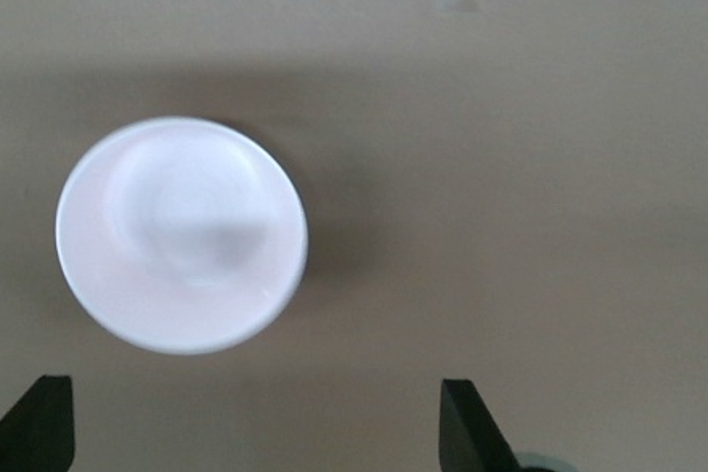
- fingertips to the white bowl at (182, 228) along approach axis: 18cm
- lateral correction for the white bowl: left
